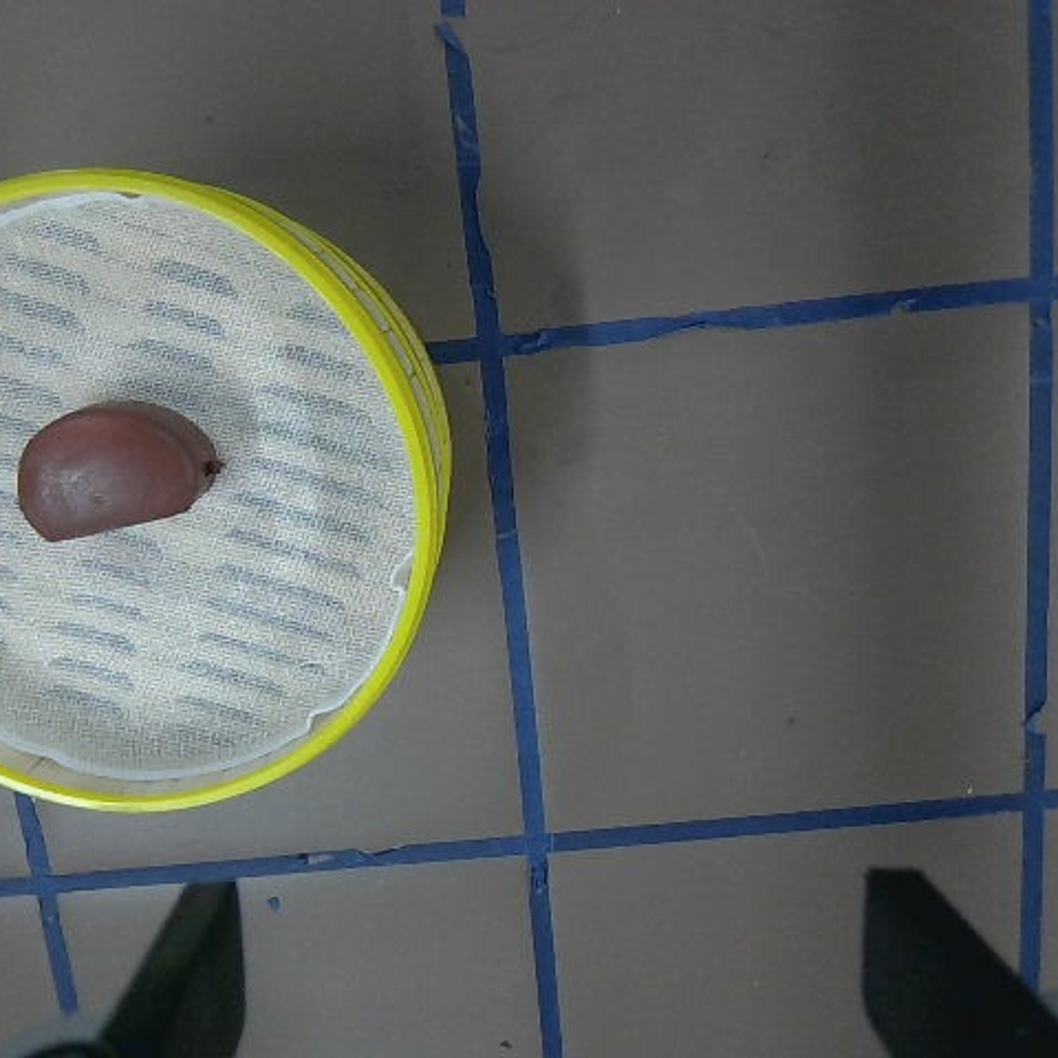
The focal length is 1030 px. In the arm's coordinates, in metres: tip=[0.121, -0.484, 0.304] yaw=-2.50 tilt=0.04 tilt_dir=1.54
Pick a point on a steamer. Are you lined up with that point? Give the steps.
Steamer: pixel (419, 439)
Where the gripper would land: (516, 556)
Gap right in the image ≈ -0.033 m
Gap up in the image ≈ 0.062 m
Image right, in the arm's axes = (cos(yaw), sin(yaw)) = (cos(-2.50), sin(-2.50)) = (-0.801, -0.598)
Image up, in the arm's axes = (-sin(yaw), cos(yaw)) = (0.598, -0.801)
Move = gap right × image right + gap up × image up = -0.033 × (-0.801, -0.598) + 0.062 × (0.598, -0.801) = (0.064, -0.030) m
Goal = tip + move = (0.121, -0.484) + (0.064, -0.030) = (0.185, -0.514) m
Distance to move = √(0.064² + (-0.030)²) = 0.071 m
Lined up (within 0.02 m)? 0.071 ≥ 0.02, so no
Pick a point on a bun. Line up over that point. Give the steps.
Bun: pixel (113, 472)
Where the gripper would land: (516, 556)
Gap right in the image ≈ -0.138 m
Gap up in the image ≈ 0.052 m
Image right, in the arm's axes = (cos(yaw), sin(yaw)) = (cos(-2.50), sin(-2.50)) = (-0.801, -0.598)
Image up, in the arm's axes = (-sin(yaw), cos(yaw)) = (0.598, -0.801)
Move = gap right × image right + gap up × image up = -0.138 × (-0.801, -0.598) + 0.052 × (0.598, -0.801) = (0.142, 0.041) m
Goal = tip + move = (0.121, -0.484) + (0.142, 0.041) = (0.263, -0.443) m
Distance to move = √(0.142² + 0.041²) = 0.148 m
Already lined up (within 0.02 m)? 0.148 ≥ 0.02, so no
